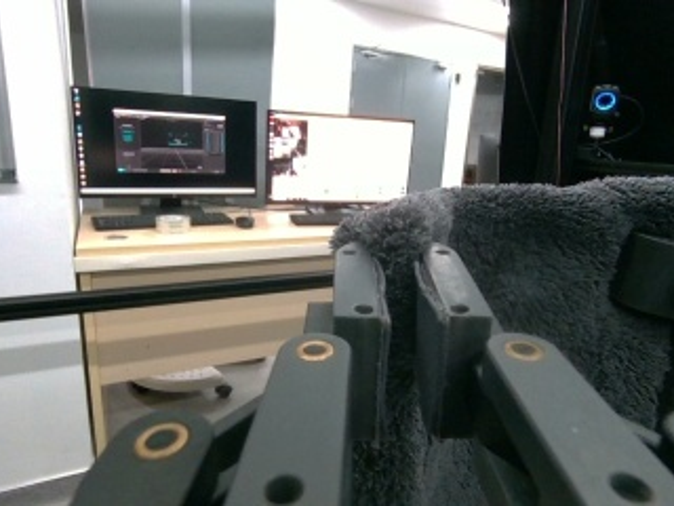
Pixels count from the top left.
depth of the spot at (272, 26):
1.9 m
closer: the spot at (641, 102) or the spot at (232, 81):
the spot at (641, 102)
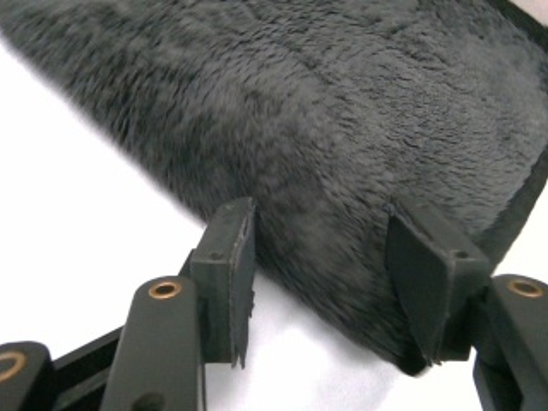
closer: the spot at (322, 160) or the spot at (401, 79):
the spot at (322, 160)
